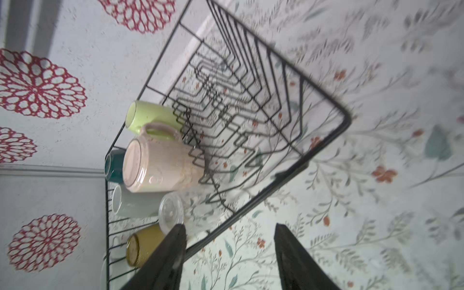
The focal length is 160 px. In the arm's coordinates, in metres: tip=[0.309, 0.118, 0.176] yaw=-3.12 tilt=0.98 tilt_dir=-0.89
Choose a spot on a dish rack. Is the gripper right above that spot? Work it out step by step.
Dish rack: pixel (258, 116)
Spot straight below the gripper: (312, 206)
Offset right in the image ≈ -0.073 m
Offset up in the image ≈ 0.139 m
Image right, in the arm's axes = (cos(yaw), sin(yaw)) = (cos(-3.12), sin(-3.12)) = (-1.000, -0.022)
Image up, in the arm's axes = (-sin(yaw), cos(yaw)) = (0.022, -1.000)
Move = offset right · image right + offset up · image up = -0.073 · (-1.000, -0.022) + 0.139 · (0.022, -1.000) = (0.076, -0.137) m
New position = tip + move = (0.309, 0.118) + (0.076, -0.137) = (0.385, -0.019) m
Length of the move = √(0.076² + (-0.137)²) = 0.157 m
Lined up (within 0.02 m)? 0.157 ≥ 0.02, so no
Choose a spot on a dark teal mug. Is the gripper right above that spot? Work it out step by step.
Dark teal mug: pixel (115, 157)
Spot straight below the gripper: (312, 206)
Offset right in the image ≈ -0.344 m
Offset up in the image ≈ 0.081 m
Image right, in the arm's axes = (cos(yaw), sin(yaw)) = (cos(-3.12), sin(-3.12)) = (-1.000, -0.022)
Image up, in the arm's axes = (-sin(yaw), cos(yaw)) = (0.022, -1.000)
Move = offset right · image right + offset up · image up = -0.344 · (-1.000, -0.022) + 0.081 · (0.022, -1.000) = (0.346, -0.073) m
New position = tip + move = (0.309, 0.118) + (0.346, -0.073) = (0.655, 0.045) m
Length of the move = √(0.346² + (-0.073)²) = 0.354 m
Lined up (within 0.02 m)? 0.354 ≥ 0.02, so no
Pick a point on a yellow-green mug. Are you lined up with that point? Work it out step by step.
Yellow-green mug: pixel (144, 112)
Spot straight below the gripper: (312, 206)
Offset right in the image ≈ -0.262 m
Offset up in the image ≈ 0.161 m
Image right, in the arm's axes = (cos(yaw), sin(yaw)) = (cos(-3.12), sin(-3.12)) = (-1.000, -0.022)
Image up, in the arm's axes = (-sin(yaw), cos(yaw)) = (0.022, -1.000)
Move = offset right · image right + offset up · image up = -0.262 · (-1.000, -0.022) + 0.161 · (0.022, -1.000) = (0.266, -0.155) m
New position = tip + move = (0.309, 0.118) + (0.266, -0.155) = (0.575, -0.037) m
Length of the move = √(0.266² + (-0.155)²) = 0.308 m
Lined up (within 0.02 m)? 0.308 ≥ 0.02, so no
